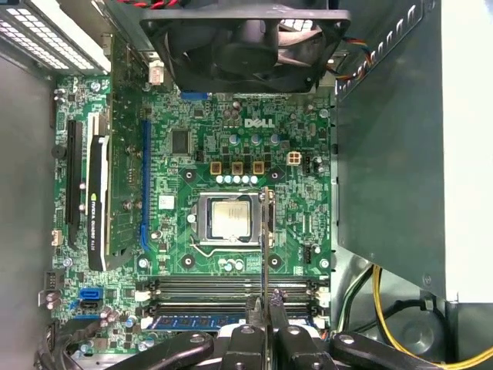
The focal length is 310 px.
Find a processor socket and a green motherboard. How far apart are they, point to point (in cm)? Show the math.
Processor socket: at (228, 217), depth ≈ 26.3 cm
Green motherboard: at (190, 158), depth ≈ 27.0 cm
Offset across the image ≈ 6.2 cm
Depth offset = 27.0 - 26.3 = 0.7 cm
Total distance = sqrt(offset across the image^2 + depth offset^2) = sqrt(6.2^2 + 0.7^2) = 6.2 cm
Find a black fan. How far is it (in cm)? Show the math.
Location: (236, 48)
Edges: (154, 46), (336, 46)
Apparent size = 336 - 154 = 182 px
Physical size ≈ 9.2 cm
Distance = focal length * physical size / apparent size = 310 * 9.2 / 182 = 15.7 cm
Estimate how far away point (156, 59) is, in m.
0.246
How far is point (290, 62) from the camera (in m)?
0.190
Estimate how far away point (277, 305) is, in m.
0.145
